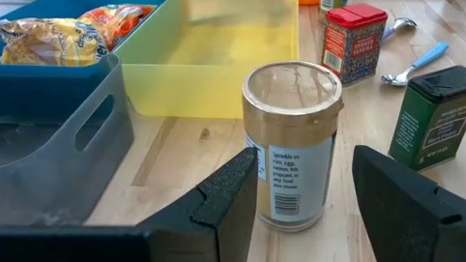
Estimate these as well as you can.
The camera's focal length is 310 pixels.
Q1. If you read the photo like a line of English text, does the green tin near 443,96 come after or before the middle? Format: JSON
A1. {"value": "after"}

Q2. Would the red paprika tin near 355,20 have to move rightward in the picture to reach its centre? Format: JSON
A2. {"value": "no"}

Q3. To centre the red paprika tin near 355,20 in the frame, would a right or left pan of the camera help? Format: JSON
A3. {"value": "right"}

